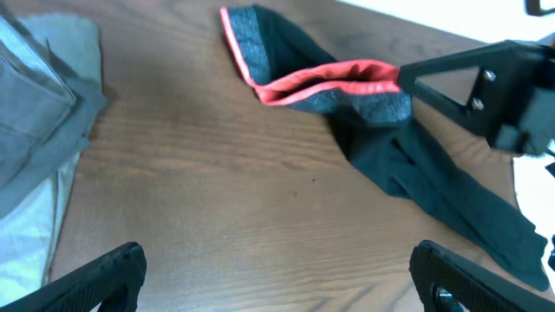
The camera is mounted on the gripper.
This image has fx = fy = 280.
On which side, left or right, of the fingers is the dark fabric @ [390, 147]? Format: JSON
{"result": "right"}
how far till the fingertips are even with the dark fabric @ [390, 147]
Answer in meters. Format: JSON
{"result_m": 0.382}
